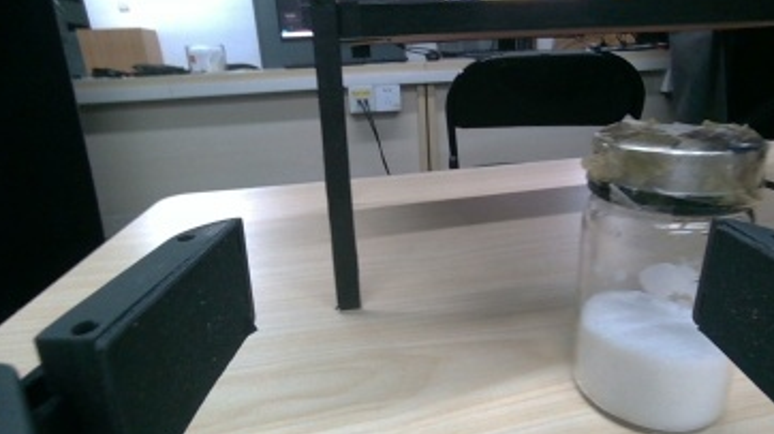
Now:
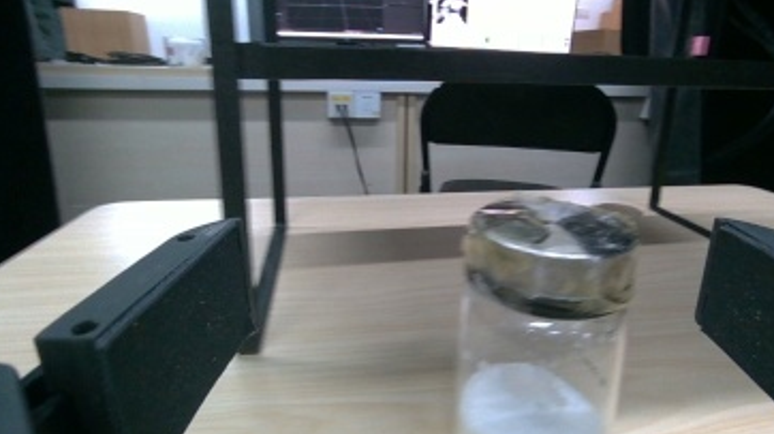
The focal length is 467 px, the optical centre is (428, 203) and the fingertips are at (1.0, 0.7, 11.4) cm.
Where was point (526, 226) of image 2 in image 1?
[654, 137]
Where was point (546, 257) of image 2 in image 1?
[688, 155]
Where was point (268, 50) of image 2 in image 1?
[362, 8]
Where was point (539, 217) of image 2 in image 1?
[659, 133]
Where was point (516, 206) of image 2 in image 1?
[632, 129]
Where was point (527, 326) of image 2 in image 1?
[666, 228]
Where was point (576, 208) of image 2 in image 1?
[686, 128]
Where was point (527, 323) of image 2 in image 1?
[666, 226]
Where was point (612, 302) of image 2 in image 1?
[751, 197]
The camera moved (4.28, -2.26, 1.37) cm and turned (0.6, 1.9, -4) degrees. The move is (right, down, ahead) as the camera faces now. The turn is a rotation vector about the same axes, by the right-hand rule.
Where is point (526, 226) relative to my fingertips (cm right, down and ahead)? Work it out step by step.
Match in image 1: (654, 137)
Lens distortion: small
Corrected for the turn = (654, 137) rotated by (-0.6, -1.9, 4) degrees = (639, 158)
Parallax in x = 639 - 526 = 113 px
Pixels from centre = 639 - 428 = 211 px
Depth = (focal length × move right - pixels from centre × move ahead) / parallax = (467 × 4.28 - 211 × 1.37) / 113 = (1998.76 - 289.07) / 113 = 1709.69 / 113 = 15.1 cm
Right of the camera = (x - centre x) × depth / focal length = (526 - 428) × 15.1 / 467 = 3.2 cm
Down from the camera = (y - centre y) × depth / focal length = (226 - 203) × 15.1 / 467 = 0.7 cm
Offset = (right, down, depth) - fingertips = (3.2, 0.7, 15.1) - (1.0, 0.7, 11.4) = (2.2, 0.0, 3.7) cm
Would closing now pinch that exact spot? no
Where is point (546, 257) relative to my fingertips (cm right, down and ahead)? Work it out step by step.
Match in image 1: (688, 155)
Lens distortion: small
Corrected for the turn = (688, 155) rotated by (-0.6, -1.9, 4) degrees = (670, 178)
Parallax in x = 670 - 546 = 124 px
Pixels from centre = 670 - 428 = 242 px
Depth = (focal length × move right - pixels from centre × move ahead) / parallax = (467 × 4.28 - 242 × 1.37) / 124 = (1998.76 - 331.54) / 124 = 1667.22 / 124 = 13.4 cm
Right of the camera = (x - centre x) × depth / focal length = (546 - 428) × 13.4 / 467 = 3.4 cm
Down from the camera = (y - centre y) × depth / focal length = (257 - 203) × 13.4 / 467 = 1.5 cm
Offset = (right, down, depth) - fingertips = (3.4, 1.5, 13.4) - (1.0, 0.7, 11.4) = (2.4, 0.8, 2.0) cm
Would closing now pinch that exact spot? no
